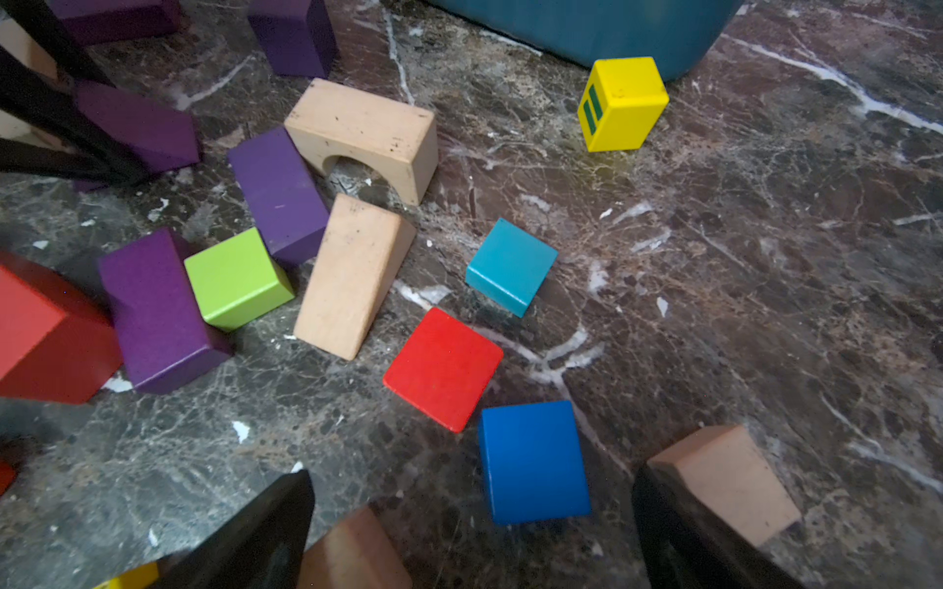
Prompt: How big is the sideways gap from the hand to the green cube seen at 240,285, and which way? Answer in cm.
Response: 9.2 cm to the left.

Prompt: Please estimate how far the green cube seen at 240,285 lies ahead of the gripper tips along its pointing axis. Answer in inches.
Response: About 2.3 in.

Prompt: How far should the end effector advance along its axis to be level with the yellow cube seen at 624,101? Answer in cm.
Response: About 11.4 cm.

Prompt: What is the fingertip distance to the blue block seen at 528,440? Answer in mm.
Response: About 22 mm.

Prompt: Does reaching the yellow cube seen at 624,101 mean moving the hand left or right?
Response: Right.

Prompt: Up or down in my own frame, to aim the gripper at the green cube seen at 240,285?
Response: Up.

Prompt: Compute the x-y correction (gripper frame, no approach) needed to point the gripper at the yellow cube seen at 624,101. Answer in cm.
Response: 7.1 cm to the right, 9.7 cm up.

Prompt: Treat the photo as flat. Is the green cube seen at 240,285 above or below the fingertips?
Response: Above.

